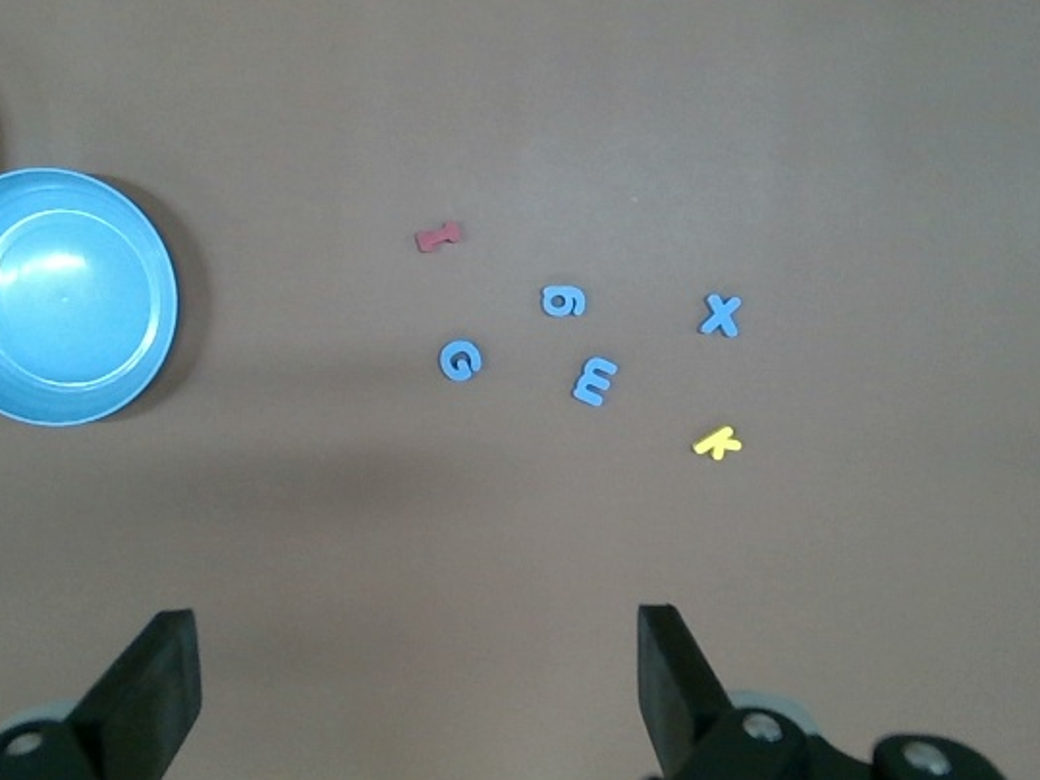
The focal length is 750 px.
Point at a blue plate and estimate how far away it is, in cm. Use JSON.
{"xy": [47, 284], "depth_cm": 58.3}
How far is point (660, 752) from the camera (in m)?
0.132
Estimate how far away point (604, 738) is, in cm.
62.2
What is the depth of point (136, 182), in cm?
58.5
